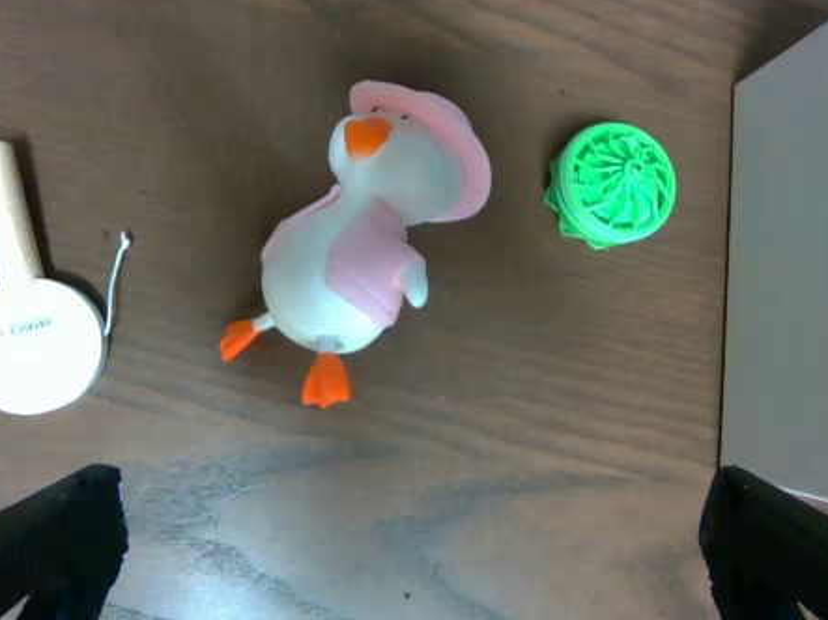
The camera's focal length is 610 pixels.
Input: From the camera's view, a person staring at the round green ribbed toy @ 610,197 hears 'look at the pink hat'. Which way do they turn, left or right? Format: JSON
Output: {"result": "left"}
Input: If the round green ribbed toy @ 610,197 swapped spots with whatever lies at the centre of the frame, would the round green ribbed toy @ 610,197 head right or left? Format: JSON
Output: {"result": "left"}
